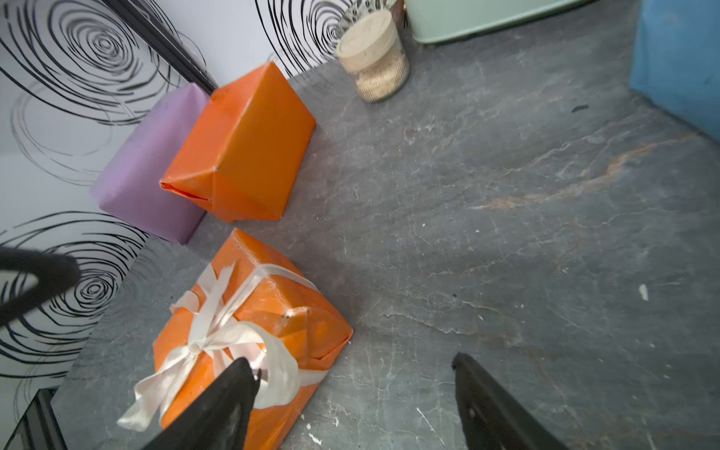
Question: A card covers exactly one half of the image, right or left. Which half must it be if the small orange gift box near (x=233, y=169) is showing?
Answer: Right.

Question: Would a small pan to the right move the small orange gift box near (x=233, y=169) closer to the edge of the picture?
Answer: Yes.

